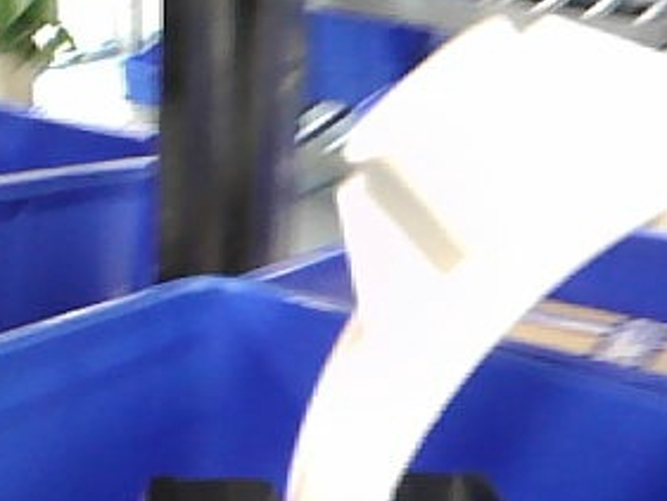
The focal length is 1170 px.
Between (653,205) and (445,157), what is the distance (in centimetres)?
2.3

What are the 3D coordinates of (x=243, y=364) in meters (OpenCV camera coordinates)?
(-0.050, 0.063, 0.645)

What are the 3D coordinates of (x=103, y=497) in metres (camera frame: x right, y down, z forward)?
(-0.113, 0.121, 0.576)

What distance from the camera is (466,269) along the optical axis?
10.2 cm

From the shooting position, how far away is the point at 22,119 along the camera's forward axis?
1141mm

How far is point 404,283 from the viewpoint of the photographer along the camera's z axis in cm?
10.6

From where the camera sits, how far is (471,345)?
0.100m

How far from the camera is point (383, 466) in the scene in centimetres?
10.1

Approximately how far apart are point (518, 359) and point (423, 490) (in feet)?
1.581

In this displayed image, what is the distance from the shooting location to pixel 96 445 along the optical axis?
0.563 meters

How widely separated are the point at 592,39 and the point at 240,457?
567 millimetres

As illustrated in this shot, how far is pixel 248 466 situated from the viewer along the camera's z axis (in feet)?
2.218

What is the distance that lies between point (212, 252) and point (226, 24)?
7.45 inches

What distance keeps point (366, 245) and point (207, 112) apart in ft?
2.479

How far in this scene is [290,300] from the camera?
24.71 inches

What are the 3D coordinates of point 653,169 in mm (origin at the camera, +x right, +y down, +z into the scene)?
(26, -7, 97)

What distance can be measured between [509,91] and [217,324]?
538 millimetres

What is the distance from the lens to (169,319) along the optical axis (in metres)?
0.608
